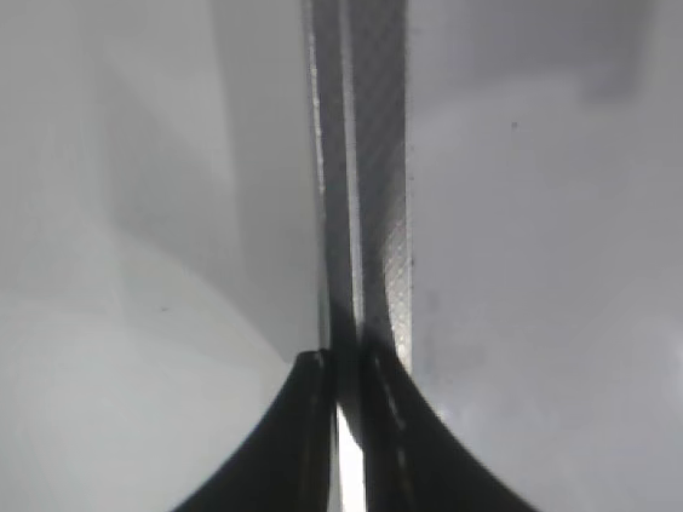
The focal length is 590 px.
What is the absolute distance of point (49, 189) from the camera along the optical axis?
0.107 meters

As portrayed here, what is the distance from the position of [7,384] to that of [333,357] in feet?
0.219

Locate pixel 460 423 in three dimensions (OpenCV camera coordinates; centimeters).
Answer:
(2.7, 3.7, 13.4)

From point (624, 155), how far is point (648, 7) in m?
0.026

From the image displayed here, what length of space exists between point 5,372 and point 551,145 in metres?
0.115

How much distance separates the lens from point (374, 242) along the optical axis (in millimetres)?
114

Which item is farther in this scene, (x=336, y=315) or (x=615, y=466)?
(x=615, y=466)

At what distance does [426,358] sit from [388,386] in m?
0.028

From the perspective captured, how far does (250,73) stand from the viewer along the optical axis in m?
0.101

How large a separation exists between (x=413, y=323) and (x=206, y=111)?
0.190ft

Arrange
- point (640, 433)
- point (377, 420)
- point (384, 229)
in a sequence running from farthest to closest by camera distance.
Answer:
point (640, 433) > point (384, 229) > point (377, 420)

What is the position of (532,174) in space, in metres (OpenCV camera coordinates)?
(0.036, -0.015, 0.112)

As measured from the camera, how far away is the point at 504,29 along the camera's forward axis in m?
0.101

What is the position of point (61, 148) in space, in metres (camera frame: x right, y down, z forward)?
(-0.049, -0.019, 0.105)

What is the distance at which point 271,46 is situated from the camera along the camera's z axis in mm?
99

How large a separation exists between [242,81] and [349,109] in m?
0.019

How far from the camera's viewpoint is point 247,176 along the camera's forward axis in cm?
10.8

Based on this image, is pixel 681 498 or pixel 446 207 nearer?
pixel 446 207

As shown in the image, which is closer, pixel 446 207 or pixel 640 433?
pixel 446 207

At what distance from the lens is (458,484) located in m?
0.074

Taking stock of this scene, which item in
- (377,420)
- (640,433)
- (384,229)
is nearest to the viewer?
(377,420)

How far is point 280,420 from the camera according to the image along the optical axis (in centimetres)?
9.0

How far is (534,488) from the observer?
144mm
